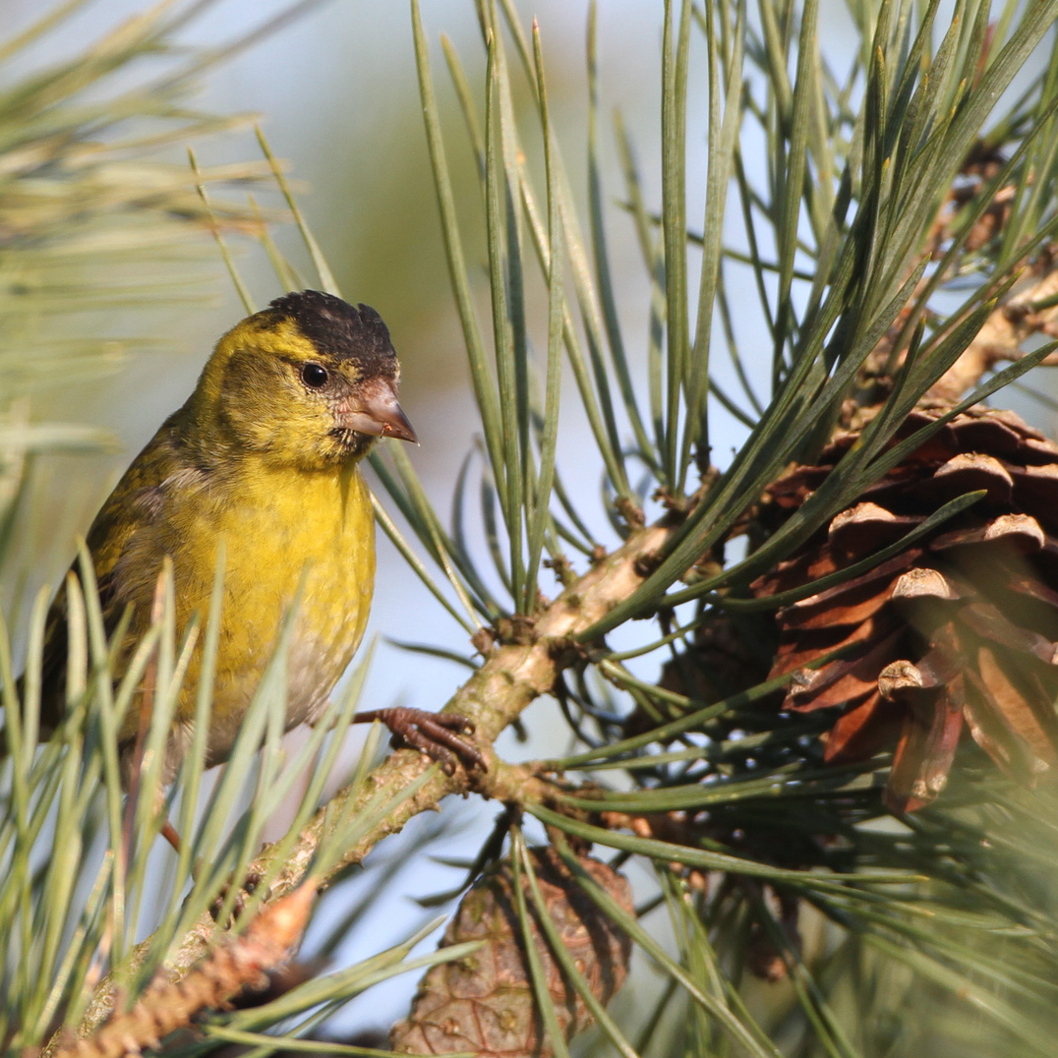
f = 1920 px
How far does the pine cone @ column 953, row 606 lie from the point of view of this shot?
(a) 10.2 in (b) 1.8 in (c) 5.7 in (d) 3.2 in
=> (a)
